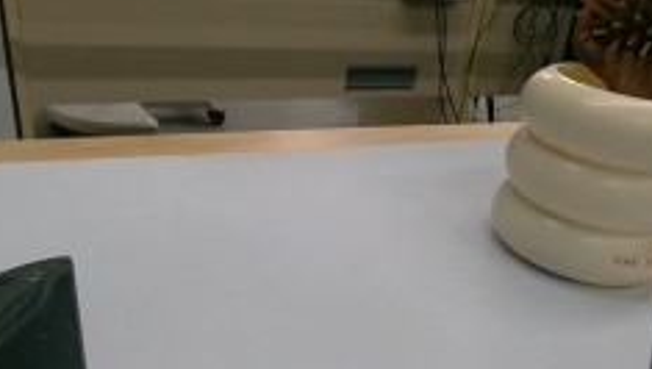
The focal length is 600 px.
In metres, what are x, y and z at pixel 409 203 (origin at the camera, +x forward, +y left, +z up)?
(0.392, -0.053, -0.013)

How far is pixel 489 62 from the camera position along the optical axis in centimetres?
174.9

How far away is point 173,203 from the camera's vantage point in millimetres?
355

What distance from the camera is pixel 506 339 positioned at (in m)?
0.27

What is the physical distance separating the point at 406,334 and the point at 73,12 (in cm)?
125.9

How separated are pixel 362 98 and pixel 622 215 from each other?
140.2 centimetres

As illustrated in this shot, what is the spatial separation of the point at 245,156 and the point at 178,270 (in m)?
0.15

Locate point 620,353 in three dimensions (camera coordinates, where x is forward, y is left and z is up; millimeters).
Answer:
(269, -133, -77)

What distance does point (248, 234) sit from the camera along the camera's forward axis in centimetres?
33.1

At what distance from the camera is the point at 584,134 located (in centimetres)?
29.5

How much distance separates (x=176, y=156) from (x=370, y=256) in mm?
168

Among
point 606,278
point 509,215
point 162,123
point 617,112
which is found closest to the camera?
point 617,112

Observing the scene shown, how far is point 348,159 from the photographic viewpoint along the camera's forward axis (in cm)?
45.1

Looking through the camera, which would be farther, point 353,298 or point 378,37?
point 378,37

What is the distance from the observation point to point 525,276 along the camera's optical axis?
1.059 ft

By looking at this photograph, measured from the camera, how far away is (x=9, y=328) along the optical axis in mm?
69

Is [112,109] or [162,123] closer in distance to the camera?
[112,109]

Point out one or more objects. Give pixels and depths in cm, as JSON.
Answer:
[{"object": "cup", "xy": [608, 181], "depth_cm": 29.8}]
